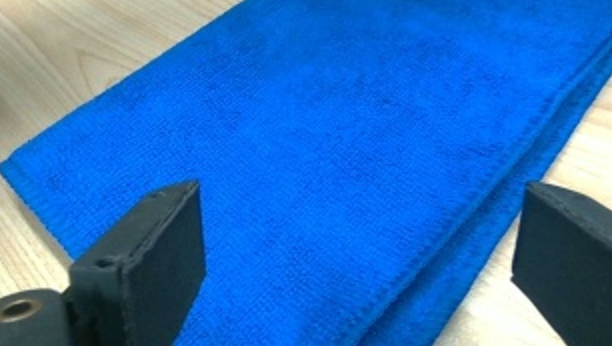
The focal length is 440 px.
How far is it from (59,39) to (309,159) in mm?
155

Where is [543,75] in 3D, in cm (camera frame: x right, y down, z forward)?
(9.4, -3.9, 16.8)

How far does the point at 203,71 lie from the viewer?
18.4 centimetres

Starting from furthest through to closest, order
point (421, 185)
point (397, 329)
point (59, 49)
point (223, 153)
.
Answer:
point (59, 49) → point (223, 153) → point (421, 185) → point (397, 329)

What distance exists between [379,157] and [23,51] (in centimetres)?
18.7

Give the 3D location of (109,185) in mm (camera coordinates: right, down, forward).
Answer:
(-66, 4, 148)

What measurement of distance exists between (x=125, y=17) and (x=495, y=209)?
0.202m

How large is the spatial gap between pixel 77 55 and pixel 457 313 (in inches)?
8.06

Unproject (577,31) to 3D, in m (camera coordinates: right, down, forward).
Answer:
(0.116, -0.061, 0.181)

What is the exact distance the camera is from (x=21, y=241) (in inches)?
6.25

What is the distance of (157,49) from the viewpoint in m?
0.212

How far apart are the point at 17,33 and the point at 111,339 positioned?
0.740ft

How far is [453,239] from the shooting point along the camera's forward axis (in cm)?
12.7

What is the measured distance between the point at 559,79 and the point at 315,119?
9.7 cm

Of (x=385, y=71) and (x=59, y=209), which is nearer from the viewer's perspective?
(x=59, y=209)

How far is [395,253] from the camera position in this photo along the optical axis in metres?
0.132

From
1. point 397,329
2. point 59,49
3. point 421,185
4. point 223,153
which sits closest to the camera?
point 397,329

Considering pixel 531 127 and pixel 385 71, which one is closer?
pixel 531 127

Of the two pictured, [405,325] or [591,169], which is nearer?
[405,325]

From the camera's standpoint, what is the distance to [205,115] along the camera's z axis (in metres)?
0.171

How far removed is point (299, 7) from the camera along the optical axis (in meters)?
0.203

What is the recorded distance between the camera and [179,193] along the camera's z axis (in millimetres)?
89

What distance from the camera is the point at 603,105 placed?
169 mm
